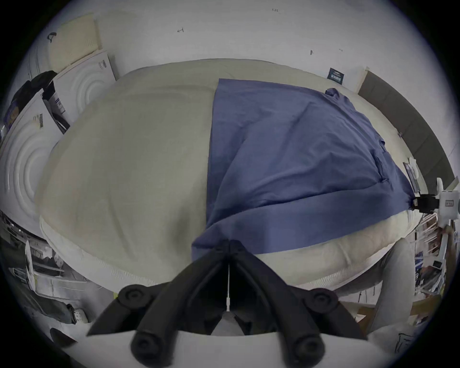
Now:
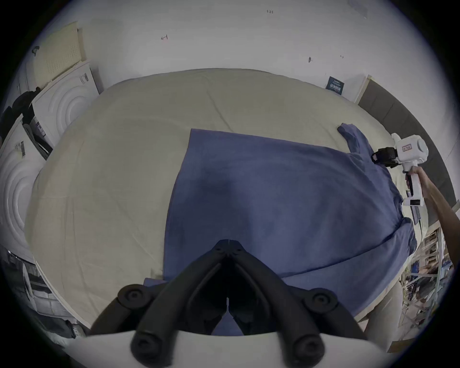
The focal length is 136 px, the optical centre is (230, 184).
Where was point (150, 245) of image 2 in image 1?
[195, 147]
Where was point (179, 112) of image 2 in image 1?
[207, 82]
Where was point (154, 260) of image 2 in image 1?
[198, 156]
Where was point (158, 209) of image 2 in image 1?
[202, 127]
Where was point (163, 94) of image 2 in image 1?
[189, 73]
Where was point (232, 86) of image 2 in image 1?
[245, 70]
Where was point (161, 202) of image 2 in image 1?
[204, 123]
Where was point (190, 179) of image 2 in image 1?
[225, 112]
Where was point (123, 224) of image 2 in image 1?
[170, 138]
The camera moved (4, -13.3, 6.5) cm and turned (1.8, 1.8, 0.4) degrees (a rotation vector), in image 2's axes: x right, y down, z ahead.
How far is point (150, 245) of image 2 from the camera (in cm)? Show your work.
In image 1: (195, 147)
Lens distortion: too large to triangulate
Depth ≈ 14.6 cm
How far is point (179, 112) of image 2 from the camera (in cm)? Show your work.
In image 1: (207, 82)
Lens distortion: too large to triangulate
Depth ≈ 28.6 cm
